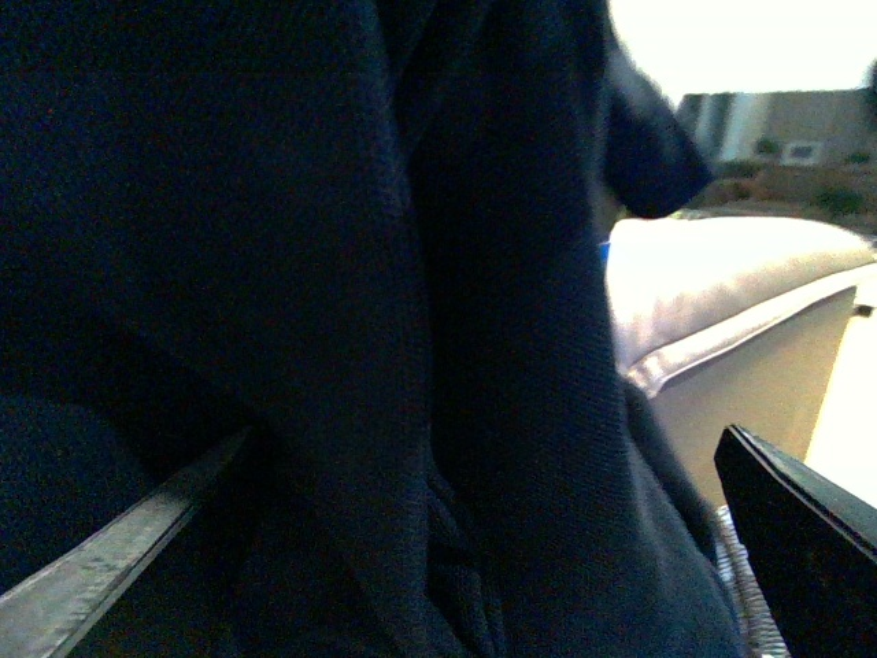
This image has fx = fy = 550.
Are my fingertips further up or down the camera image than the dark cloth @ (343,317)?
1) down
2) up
1
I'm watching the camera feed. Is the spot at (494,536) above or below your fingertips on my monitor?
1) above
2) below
2
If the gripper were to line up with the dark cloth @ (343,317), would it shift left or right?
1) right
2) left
2
